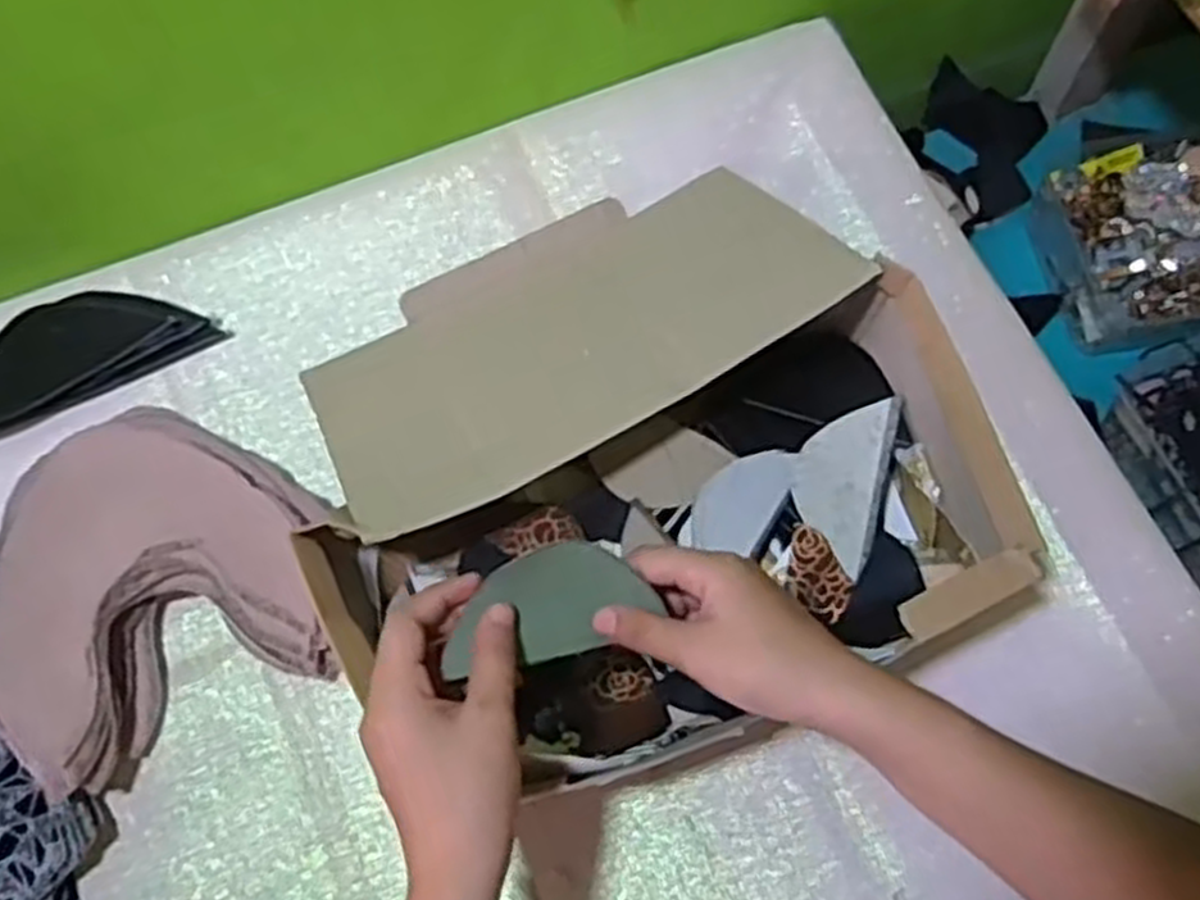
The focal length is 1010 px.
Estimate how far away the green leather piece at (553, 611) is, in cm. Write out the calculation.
Edges: (440, 660), (665, 601)
Actual size ≈ 10.3 cm
Apparent size = √((665 - 440)² + (660 - 601)²) = 233 px
Depth = focal length × actual size / apparent size = 1010 × 10.3 / 233 = 44.6 cm
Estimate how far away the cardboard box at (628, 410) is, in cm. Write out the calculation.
Edges: (294, 547), (1046, 547)
Actual size ≈ 41.9 cm
Apparent size = 1046 - 294 = 752 px
Depth = focal length × actual size / apparent size = 1010 × 41.9 / 752 = 56.3 cm
